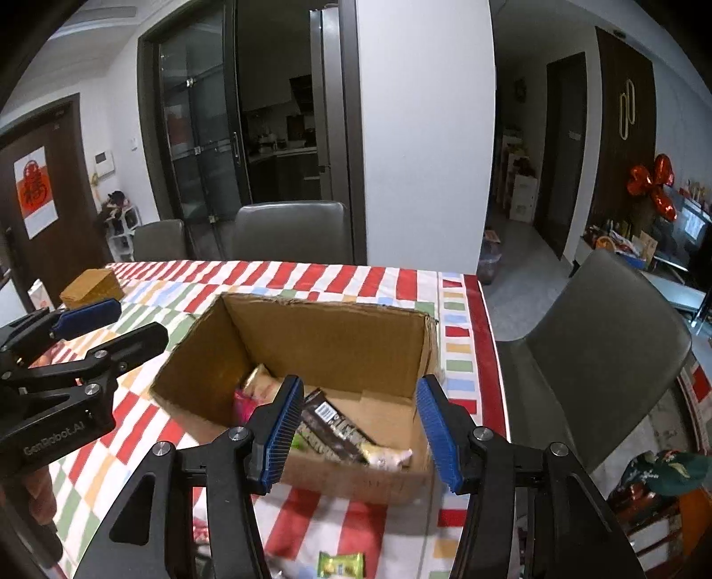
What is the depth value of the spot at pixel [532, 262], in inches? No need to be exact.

About 82 inches from the camera.

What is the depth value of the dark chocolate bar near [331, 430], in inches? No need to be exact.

About 11 inches from the camera.

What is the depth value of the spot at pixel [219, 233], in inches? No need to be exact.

About 67 inches from the camera.

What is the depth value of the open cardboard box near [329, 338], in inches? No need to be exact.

About 11 inches from the camera.

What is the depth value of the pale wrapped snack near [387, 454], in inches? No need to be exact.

About 10 inches from the camera.

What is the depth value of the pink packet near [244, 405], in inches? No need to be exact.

About 11 inches from the camera.

